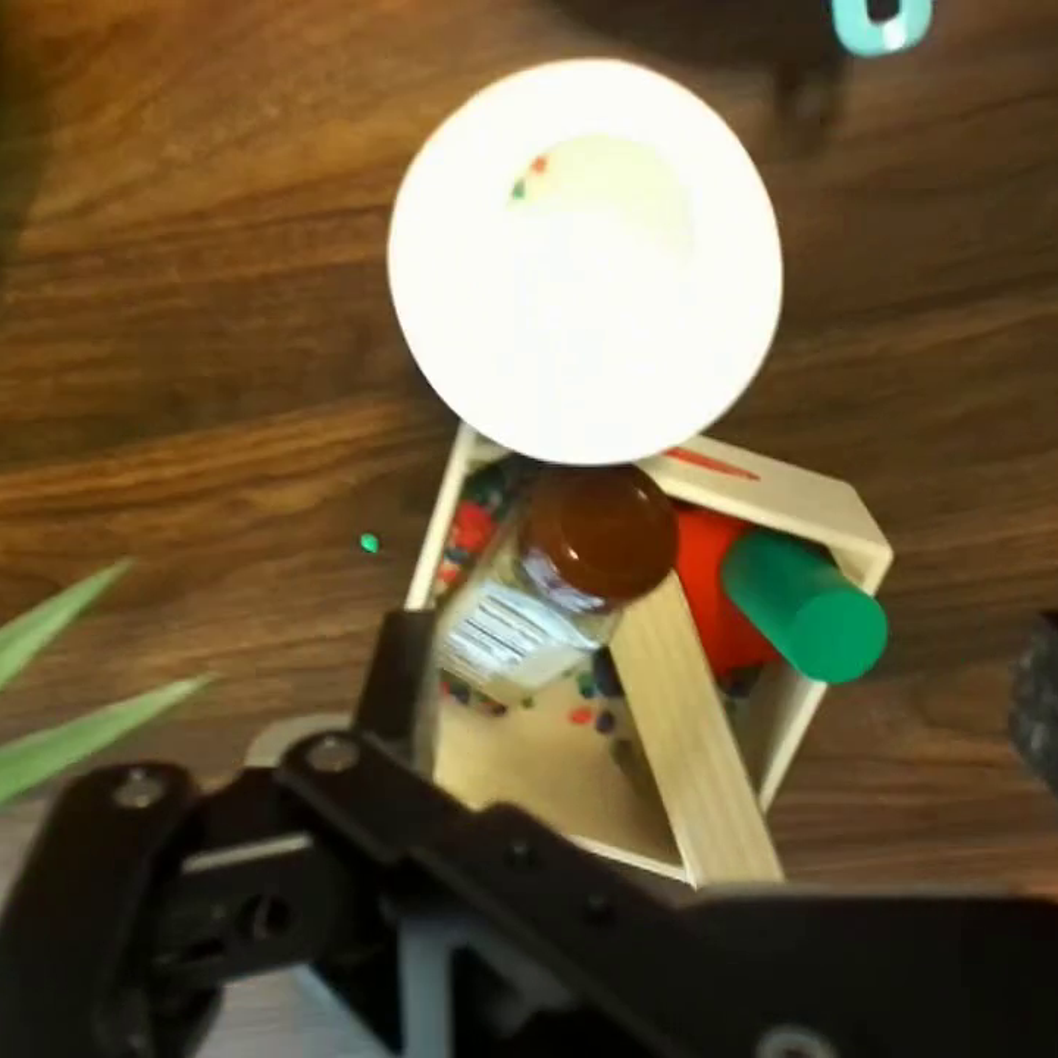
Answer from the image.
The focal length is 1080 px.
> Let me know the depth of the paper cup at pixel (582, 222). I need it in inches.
Looks like 10 inches.
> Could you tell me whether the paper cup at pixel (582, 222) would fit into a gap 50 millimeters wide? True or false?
False
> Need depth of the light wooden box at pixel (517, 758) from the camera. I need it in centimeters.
I'd say 38 centimeters.
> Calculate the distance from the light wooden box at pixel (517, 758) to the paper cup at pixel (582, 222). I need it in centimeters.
Looks like 20 centimeters.
